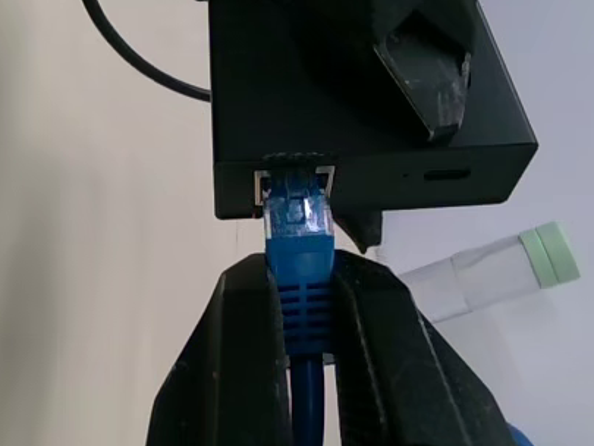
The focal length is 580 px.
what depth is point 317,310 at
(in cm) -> Maybe 8.7 cm.
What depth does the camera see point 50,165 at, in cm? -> Maybe 26.7 cm.
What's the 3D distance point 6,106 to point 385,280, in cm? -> Around 23.4 cm, point to point.
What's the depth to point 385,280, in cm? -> Looks like 8.2 cm.
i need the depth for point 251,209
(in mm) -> I'd estimate 108 mm.
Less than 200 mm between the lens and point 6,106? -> no
